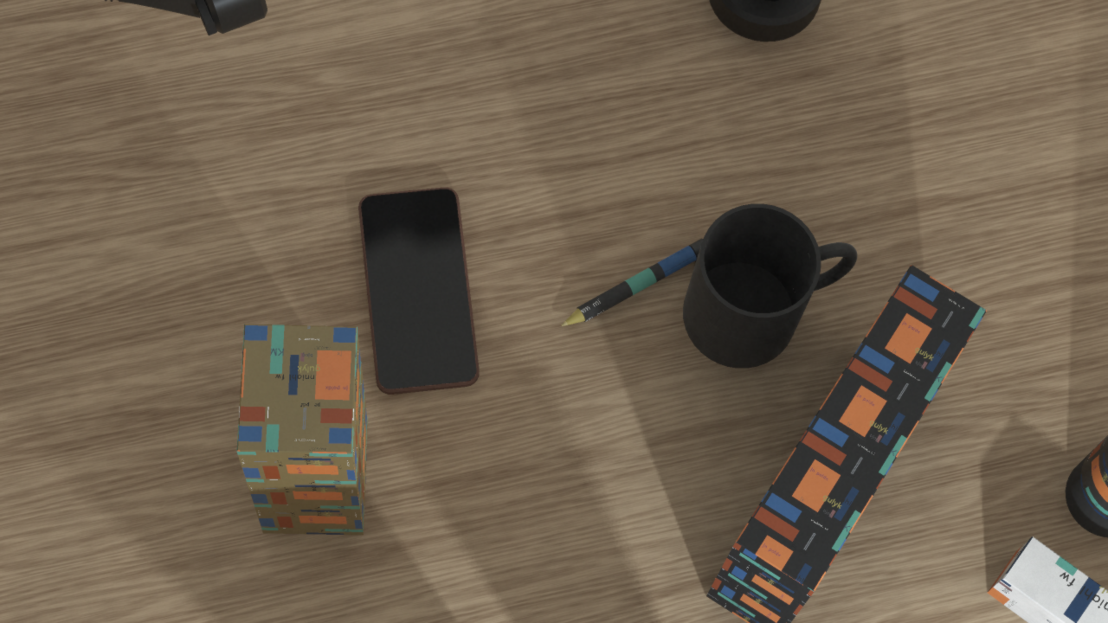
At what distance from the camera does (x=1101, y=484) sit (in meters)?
1.489

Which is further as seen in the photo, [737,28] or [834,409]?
[737,28]

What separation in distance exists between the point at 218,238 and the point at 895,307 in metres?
0.495

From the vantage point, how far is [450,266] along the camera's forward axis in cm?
159.3

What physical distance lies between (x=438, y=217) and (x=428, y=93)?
0.337 ft

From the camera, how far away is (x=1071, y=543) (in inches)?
61.24

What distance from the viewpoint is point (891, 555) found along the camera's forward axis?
60.89 inches

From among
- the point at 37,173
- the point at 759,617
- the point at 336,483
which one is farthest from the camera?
the point at 37,173

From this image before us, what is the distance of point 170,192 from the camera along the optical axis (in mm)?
1610

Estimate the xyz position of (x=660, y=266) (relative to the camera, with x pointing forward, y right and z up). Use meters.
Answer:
(1.597, 0.076, 0.032)

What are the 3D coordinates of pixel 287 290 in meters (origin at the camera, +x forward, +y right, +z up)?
(1.590, -0.191, 0.015)

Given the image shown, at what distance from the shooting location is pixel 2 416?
154.9 cm

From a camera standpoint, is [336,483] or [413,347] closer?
[336,483]

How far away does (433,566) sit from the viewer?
152.8 cm

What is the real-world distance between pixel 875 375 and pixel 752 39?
35.5 cm

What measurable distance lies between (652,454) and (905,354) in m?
0.222

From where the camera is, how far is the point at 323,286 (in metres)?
1.592
